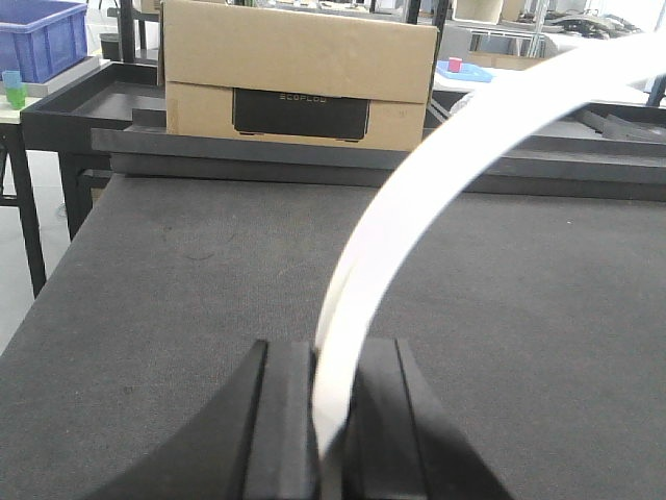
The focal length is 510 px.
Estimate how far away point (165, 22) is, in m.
0.813
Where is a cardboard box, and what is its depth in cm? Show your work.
Pixel: (297, 73)
Edge pixels: (165, 65), (428, 92)
Size in pixels = sqrt((428 - 165)^2 + (92 - 65)^2) = 264 px
True size ≈ 45.0 cm
Distance = focal length * true size / size in pixels = 510 * 45.0 / 264 = 86.9 cm
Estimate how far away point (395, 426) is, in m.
0.080
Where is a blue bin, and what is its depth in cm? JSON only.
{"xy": [42, 36], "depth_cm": 128.7}
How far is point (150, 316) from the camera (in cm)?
57.6
